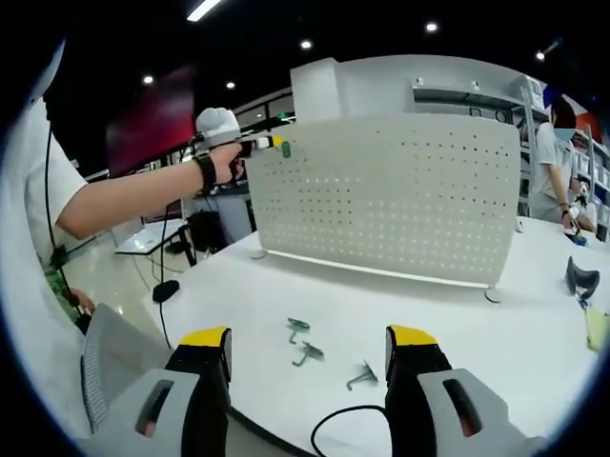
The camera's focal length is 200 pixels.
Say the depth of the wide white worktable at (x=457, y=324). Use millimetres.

around 275 mm

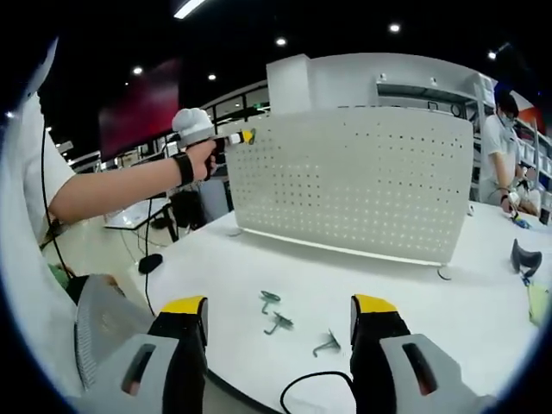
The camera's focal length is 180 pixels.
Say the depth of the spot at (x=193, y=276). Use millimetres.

around 432 mm

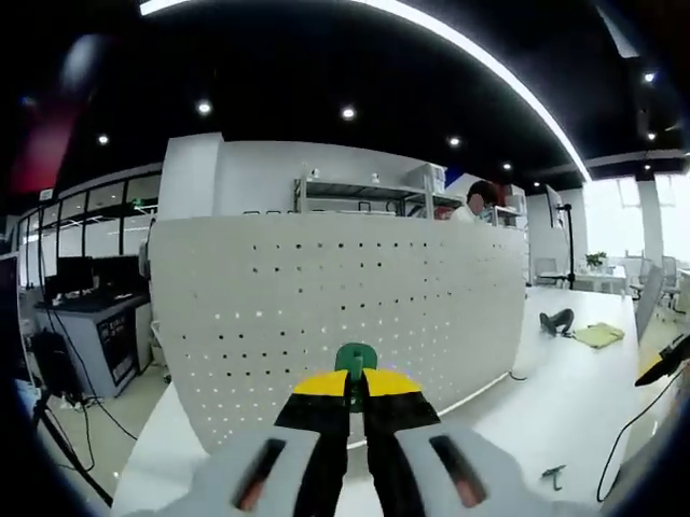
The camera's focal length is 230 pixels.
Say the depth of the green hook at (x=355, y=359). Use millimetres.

around 125 mm

